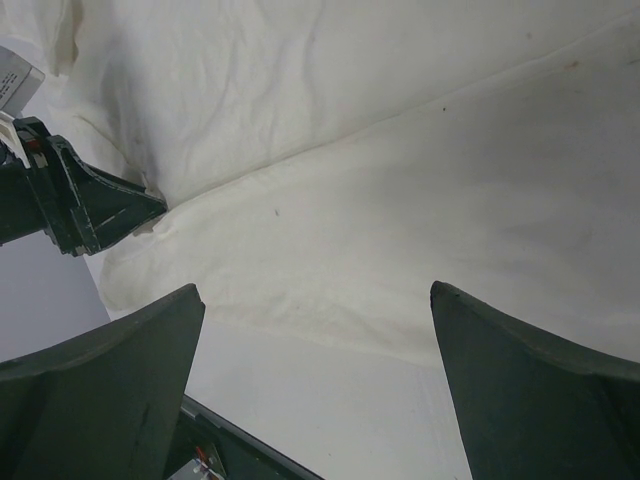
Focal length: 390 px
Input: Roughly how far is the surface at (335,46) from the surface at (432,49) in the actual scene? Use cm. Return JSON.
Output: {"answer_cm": 5.3}
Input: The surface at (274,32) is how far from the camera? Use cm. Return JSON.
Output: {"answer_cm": 21.7}
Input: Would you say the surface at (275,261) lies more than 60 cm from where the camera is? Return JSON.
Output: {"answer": false}
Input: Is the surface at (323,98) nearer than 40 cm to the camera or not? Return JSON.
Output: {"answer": true}
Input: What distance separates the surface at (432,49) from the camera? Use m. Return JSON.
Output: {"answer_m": 0.163}
